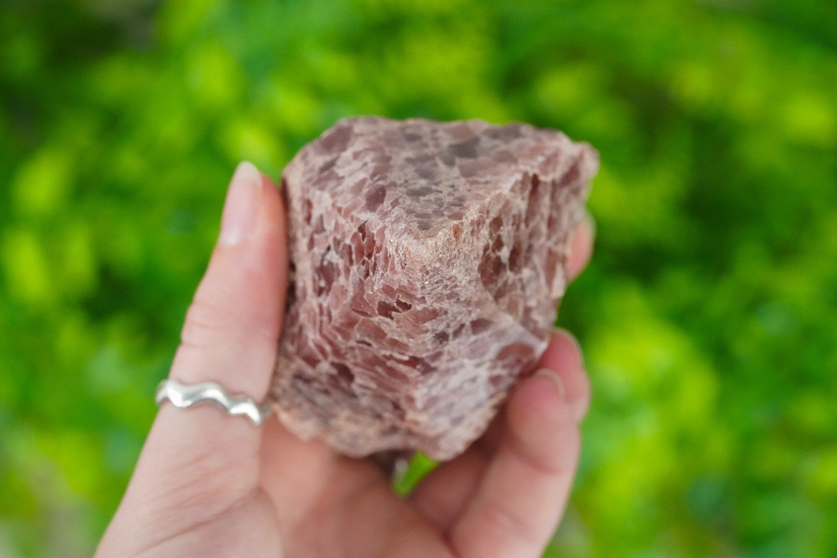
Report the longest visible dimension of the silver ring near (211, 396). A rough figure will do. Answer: approximately 2 cm
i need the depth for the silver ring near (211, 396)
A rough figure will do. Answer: approximately 17 cm
